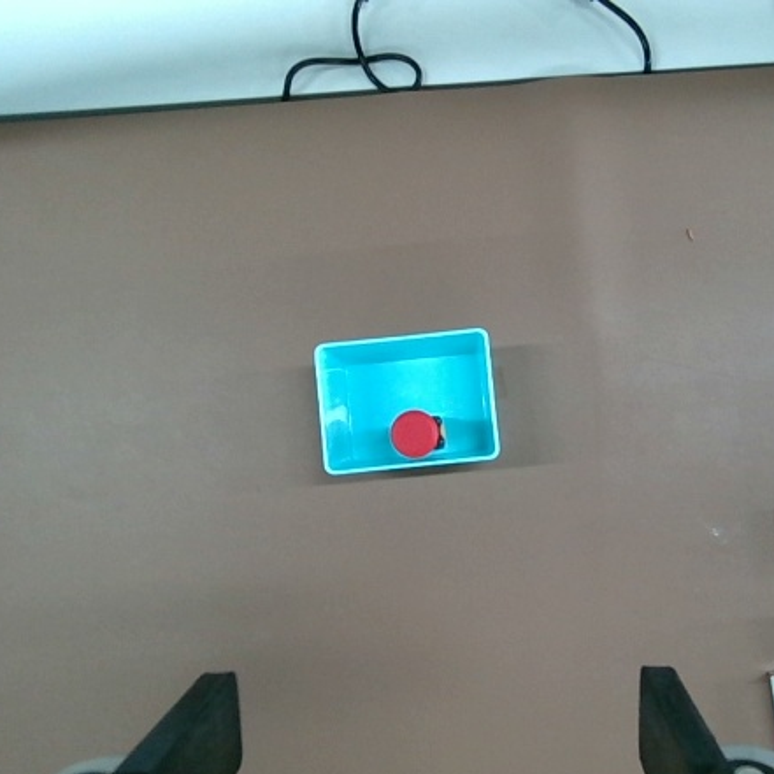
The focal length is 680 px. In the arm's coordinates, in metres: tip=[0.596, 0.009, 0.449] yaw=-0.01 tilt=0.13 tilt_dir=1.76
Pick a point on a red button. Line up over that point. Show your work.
Red button: at (416, 430)
Where the gripper would land: (489, 515)
Offset right in the image ~ -0.055 m
Offset up in the image ~ 0.076 m
Image right, in the arm's axes = (cos(yaw), sin(yaw)) = (cos(-0.01), sin(-0.01)) = (1.000, -0.010)
Image up, in the arm's axes = (-sin(yaw), cos(yaw)) = (0.010, 1.000)
Move = offset right * image right + offset up * image up = -0.055 * (1.000, -0.010) + 0.076 * (0.010, 1.000) = (-0.054, 0.077) m
Target = tip + move = (0.596, 0.009) + (-0.054, 0.077) = (0.542, 0.086) m
Distance to move = sqrt((-0.054)**2 + 0.077**2) = 0.094 m
Lined up before the move (within 0.02 m)? 0.094 >= 0.02, so no
